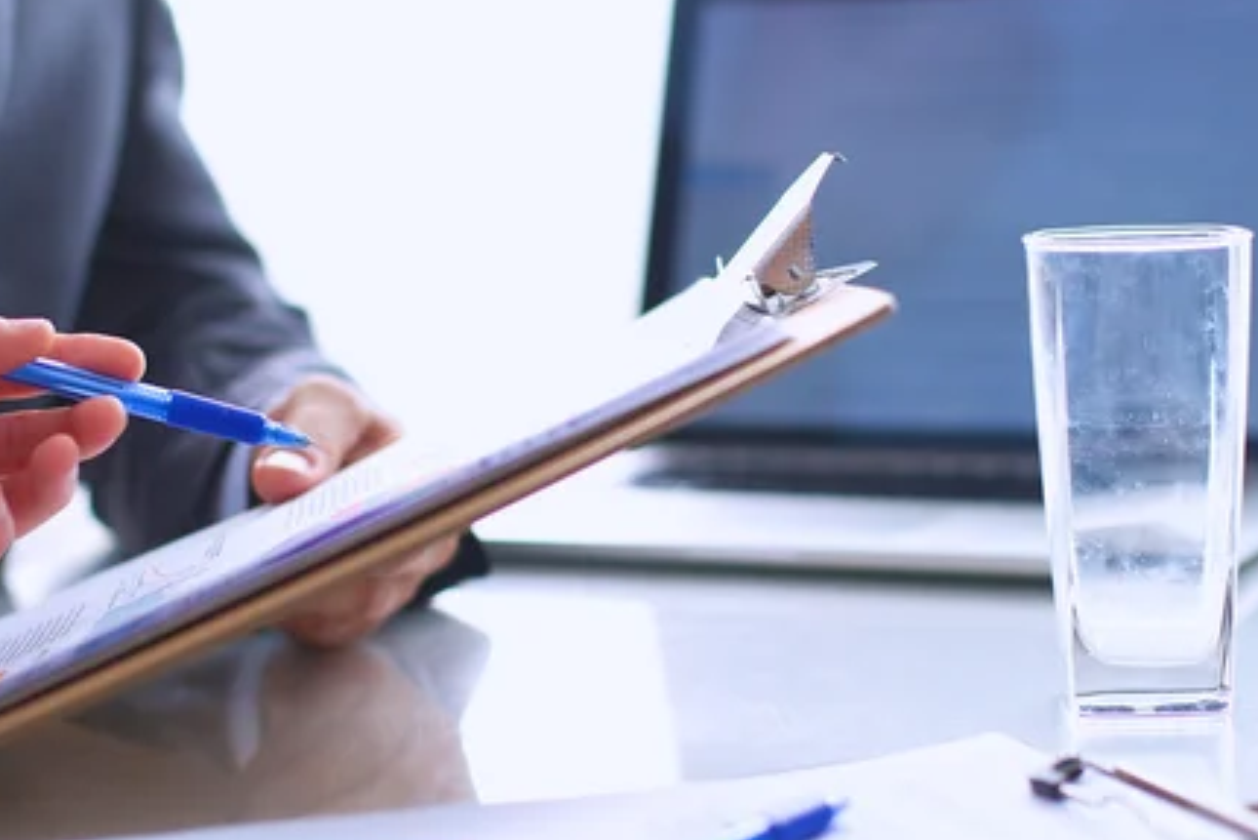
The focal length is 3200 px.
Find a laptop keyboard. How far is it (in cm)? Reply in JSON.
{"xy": [844, 472], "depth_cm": 124.1}
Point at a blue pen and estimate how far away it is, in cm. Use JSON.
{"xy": [159, 405], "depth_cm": 85.9}
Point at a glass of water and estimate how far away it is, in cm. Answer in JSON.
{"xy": [1142, 455], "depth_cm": 83.7}
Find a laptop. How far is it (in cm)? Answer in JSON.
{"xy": [955, 218], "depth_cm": 125.5}
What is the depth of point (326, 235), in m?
1.594
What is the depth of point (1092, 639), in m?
0.844
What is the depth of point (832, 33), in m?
1.302
